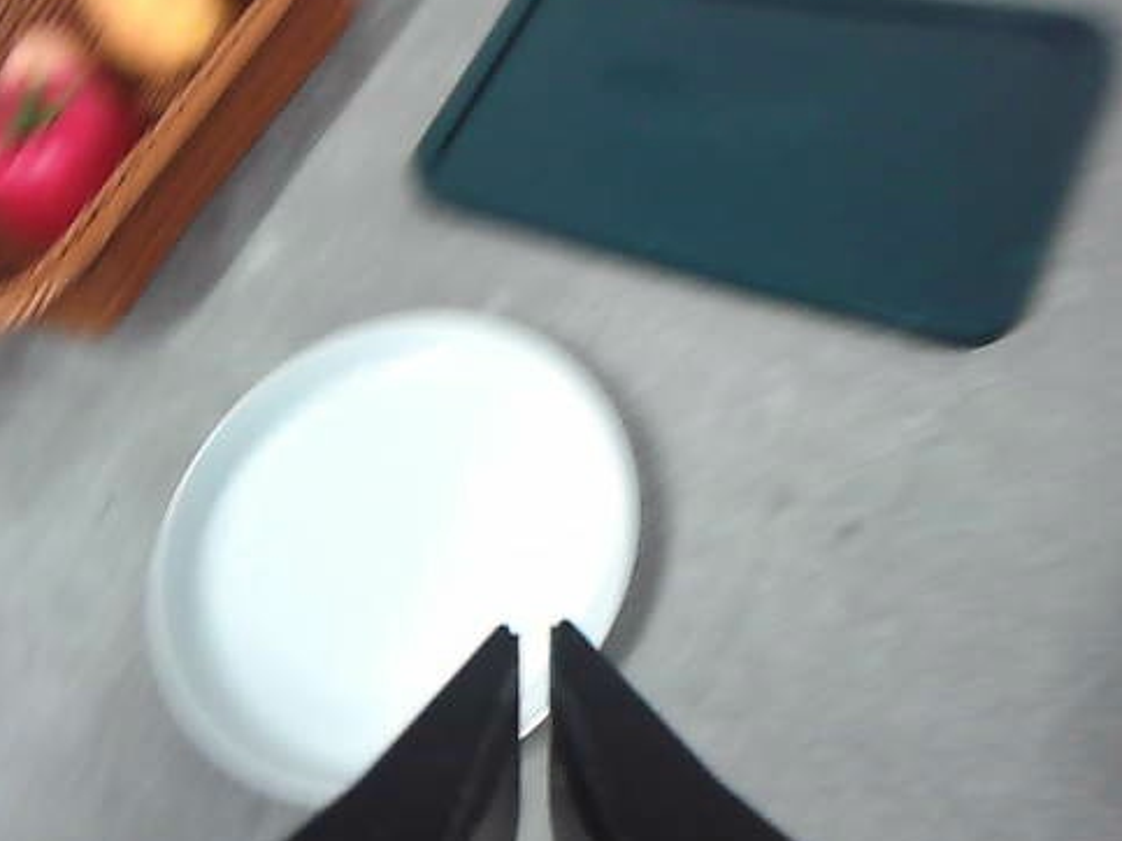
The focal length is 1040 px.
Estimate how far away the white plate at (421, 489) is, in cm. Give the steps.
Real size ≈ 18.9 cm
Edge pixels: (149, 628), (633, 464)
Apparent size = √((633 - 149)² + (628 - 464)²) = 511 px
Depth = focal length × real size / apparent size = 1040 × 18.9 / 511 = 38.5 cm
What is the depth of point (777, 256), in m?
0.407
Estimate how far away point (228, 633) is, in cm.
39.5
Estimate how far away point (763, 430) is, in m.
0.380
